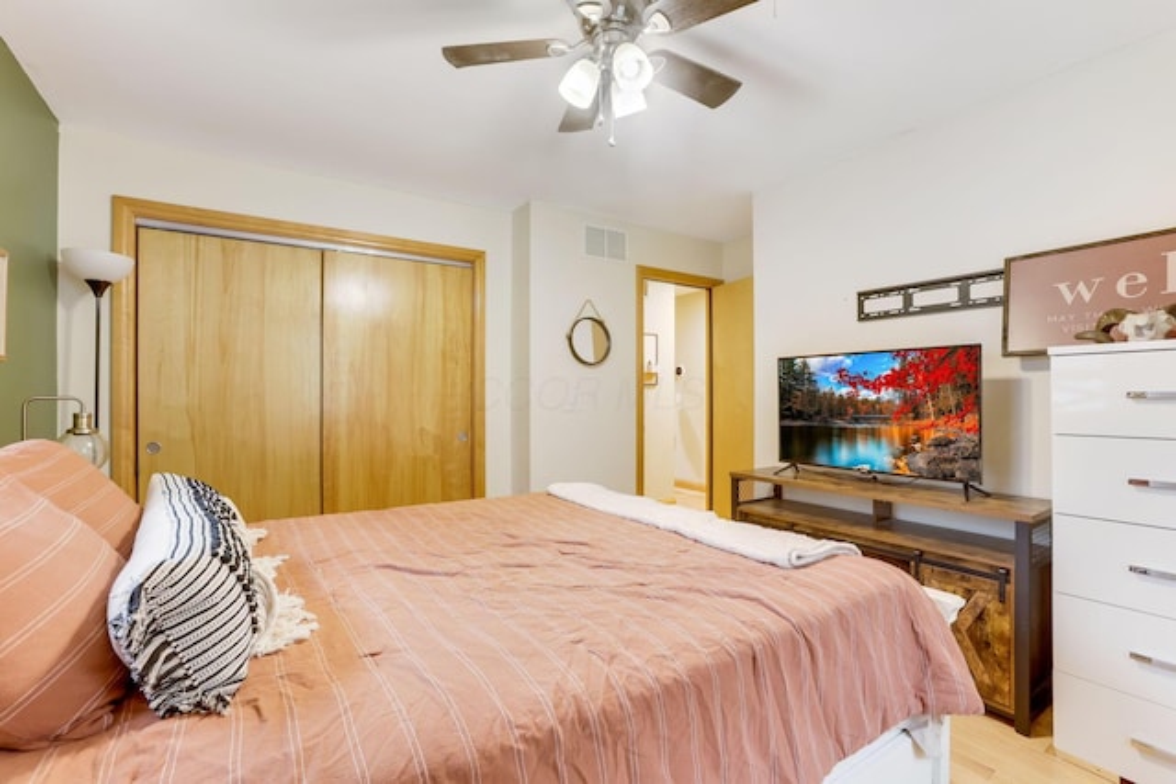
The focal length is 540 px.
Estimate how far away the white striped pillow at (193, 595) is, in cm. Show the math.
Edge pixels: (222, 494), (158, 715)
Physical size ≈ 33.6 cm
Size in pixels = √((222 − 158)² + (715 − 494)²) = 230 px
Distance from the camera = focal length × physical size ÷ size in pixels = 540 × 33.6 ÷ 230 = 78.9 cm
